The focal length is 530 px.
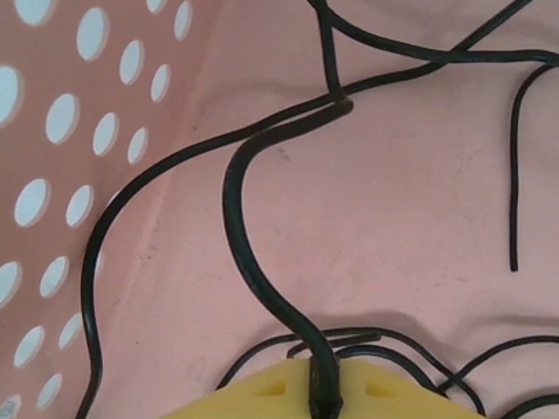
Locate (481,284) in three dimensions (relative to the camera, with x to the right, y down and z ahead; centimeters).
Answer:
(5.2, 1.9, 13.4)

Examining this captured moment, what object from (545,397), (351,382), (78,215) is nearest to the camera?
(351,382)

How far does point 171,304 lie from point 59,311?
0.030 m

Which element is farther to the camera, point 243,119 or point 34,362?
point 243,119

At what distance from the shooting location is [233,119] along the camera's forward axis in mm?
137

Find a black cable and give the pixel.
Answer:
(233, 195)

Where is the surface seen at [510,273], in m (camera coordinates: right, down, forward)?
(0.060, 0.016, 0.133)

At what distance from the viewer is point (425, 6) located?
0.134 m

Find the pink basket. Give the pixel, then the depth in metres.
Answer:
(10, 106), 0.081 metres

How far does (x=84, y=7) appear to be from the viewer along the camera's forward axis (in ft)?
0.290

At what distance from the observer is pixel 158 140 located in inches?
5.15

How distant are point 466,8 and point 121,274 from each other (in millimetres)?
109

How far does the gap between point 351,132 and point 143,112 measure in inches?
1.99

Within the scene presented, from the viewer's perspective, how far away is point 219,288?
5.44 inches

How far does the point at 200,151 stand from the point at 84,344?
0.054 m

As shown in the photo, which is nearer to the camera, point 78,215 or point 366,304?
point 78,215

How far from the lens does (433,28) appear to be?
13.4 centimetres

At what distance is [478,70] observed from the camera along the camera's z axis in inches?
5.24

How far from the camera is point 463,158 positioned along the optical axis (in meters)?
0.134
